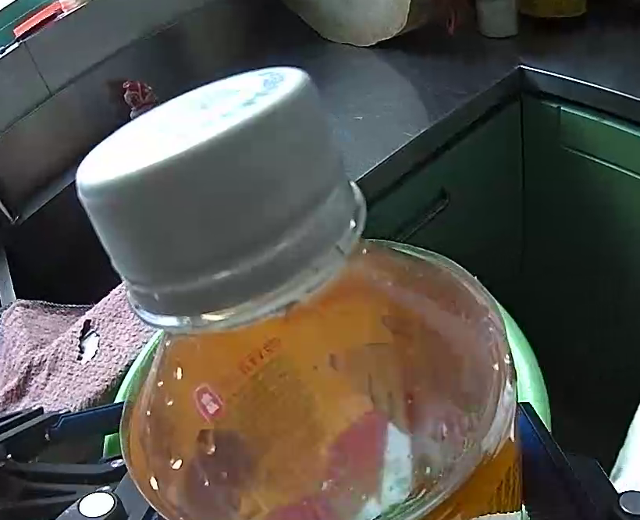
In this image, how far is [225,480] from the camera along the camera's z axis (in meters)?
0.072

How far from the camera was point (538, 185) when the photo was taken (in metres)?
0.647

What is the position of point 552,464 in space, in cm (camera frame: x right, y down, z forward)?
(4.4, 3.9, 7.9)

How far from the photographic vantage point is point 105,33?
68.3cm

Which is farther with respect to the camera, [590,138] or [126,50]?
[126,50]

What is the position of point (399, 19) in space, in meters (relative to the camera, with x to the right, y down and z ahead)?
(0.100, -0.327, 0.585)

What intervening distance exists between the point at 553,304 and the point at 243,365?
817 millimetres

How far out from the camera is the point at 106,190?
0.175 ft

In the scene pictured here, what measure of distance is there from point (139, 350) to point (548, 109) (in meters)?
0.551

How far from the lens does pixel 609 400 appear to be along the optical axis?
78.3 centimetres

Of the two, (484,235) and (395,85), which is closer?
(395,85)

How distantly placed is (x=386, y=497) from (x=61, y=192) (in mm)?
732

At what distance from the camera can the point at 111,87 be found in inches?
28.39

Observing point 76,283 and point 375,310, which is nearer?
point 375,310

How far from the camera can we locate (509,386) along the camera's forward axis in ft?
0.245

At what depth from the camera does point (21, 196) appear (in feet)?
2.232

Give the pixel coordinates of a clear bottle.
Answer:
[318, 396]

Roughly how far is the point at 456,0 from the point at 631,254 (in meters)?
0.422
